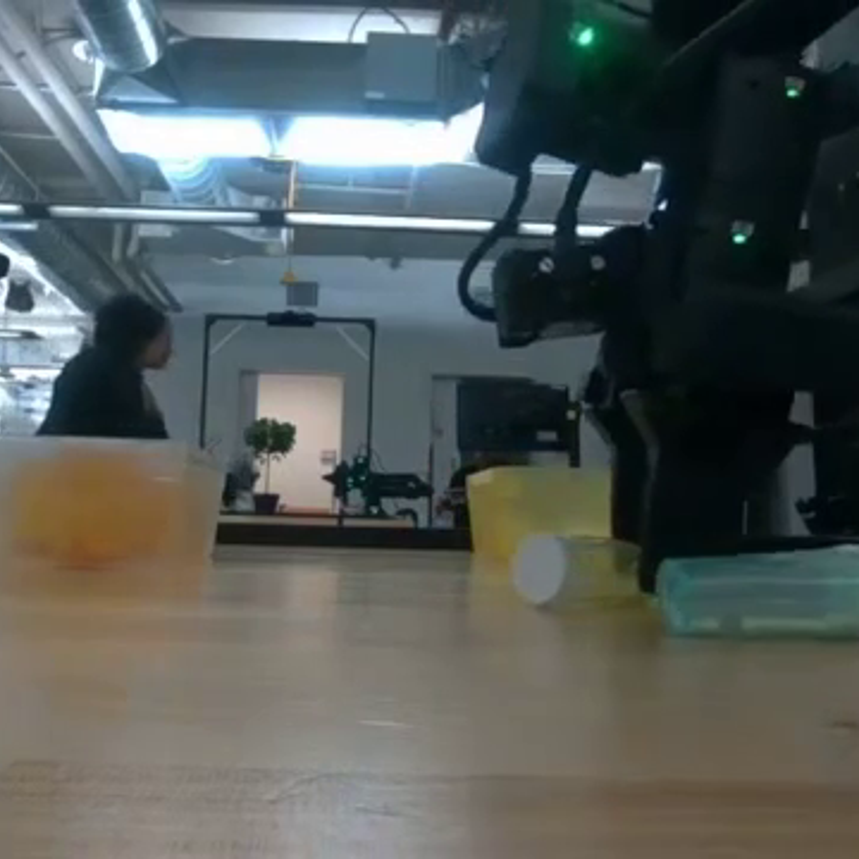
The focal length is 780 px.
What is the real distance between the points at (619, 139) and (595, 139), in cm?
0.9
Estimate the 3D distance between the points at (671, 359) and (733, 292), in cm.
2.5
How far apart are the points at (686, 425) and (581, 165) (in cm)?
11.2
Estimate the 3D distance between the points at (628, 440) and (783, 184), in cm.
11.6
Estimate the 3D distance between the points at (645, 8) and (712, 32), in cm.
2.7
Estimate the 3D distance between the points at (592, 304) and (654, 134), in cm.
7.1
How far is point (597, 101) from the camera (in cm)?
28.3
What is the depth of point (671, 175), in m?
0.308
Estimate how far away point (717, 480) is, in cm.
28.0
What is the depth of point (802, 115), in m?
0.291
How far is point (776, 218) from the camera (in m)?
0.290
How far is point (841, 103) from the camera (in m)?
0.306
